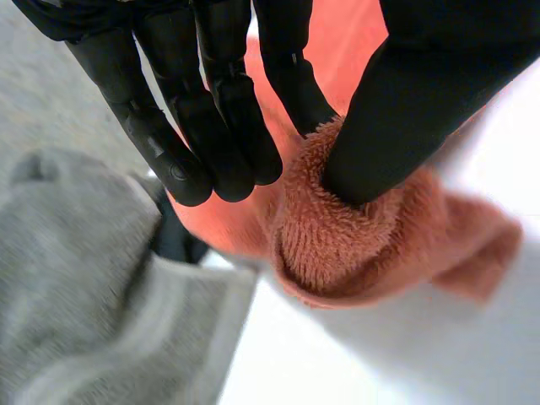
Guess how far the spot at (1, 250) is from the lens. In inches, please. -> 9.3 in
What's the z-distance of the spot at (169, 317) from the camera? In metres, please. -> 0.218 m
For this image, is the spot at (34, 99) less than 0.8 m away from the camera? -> yes
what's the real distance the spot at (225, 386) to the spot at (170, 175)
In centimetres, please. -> 11.8 cm
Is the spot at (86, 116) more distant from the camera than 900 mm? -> no
